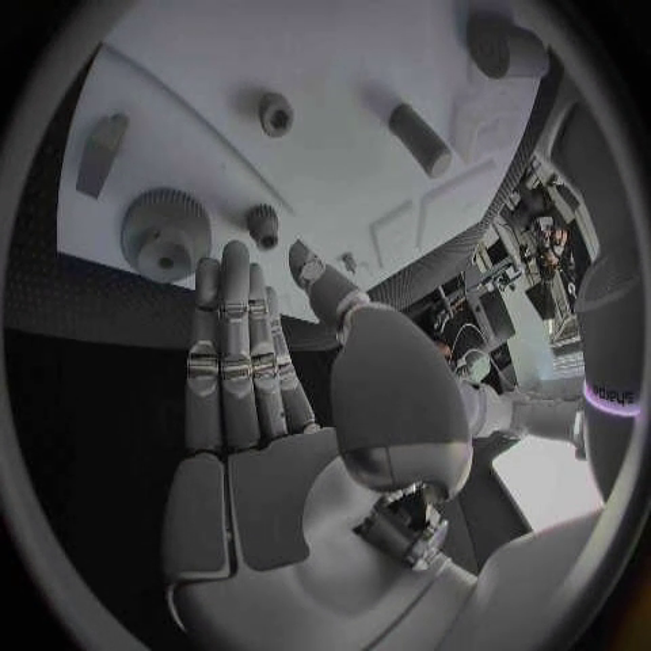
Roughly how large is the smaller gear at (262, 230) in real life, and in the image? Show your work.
Actual size ≈ 2.6 cm
Opposite edges: (262, 204), (262, 248)
Size in pixels = 248 - 204 = 44 px
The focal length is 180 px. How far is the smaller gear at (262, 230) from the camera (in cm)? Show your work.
Depth = focal length × actual size / size in pixels = 180 × 2.6 / 44 = 10.6 cm
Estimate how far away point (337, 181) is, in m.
0.113
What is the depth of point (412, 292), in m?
0.528
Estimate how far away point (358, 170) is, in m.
0.109
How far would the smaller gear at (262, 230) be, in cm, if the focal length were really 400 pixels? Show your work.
Depth = focal length × actual size / size in pixels = 400 × 2.6 / 44 = 23.6 cm
